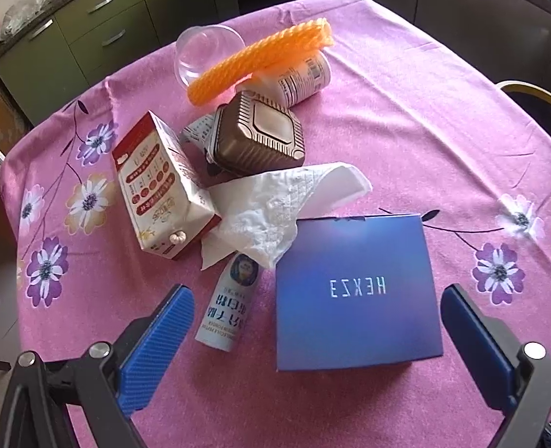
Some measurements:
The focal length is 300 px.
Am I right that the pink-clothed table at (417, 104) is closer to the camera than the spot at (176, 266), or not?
No.
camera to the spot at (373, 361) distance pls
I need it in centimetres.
In this image, the depth of the spot at (373, 361) is roughly 11.7cm.
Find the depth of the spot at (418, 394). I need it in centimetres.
Relative to the camera, the spot at (418, 394) sits at a depth of 14.7cm.
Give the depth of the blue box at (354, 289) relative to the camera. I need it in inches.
The depth of the blue box at (354, 289) is 5.2in.
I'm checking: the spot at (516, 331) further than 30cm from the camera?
No.
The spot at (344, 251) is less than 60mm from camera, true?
No.
